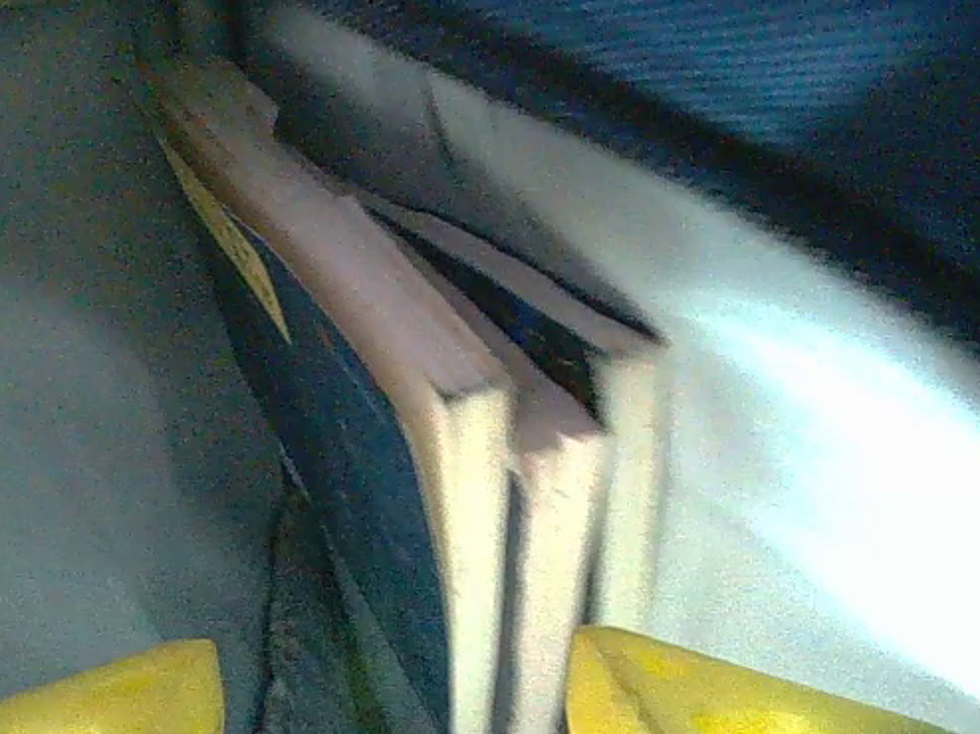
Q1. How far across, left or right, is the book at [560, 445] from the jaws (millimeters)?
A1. Around 27 millimeters right.

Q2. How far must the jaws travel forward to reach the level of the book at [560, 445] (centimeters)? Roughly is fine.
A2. Still 4 centimeters.

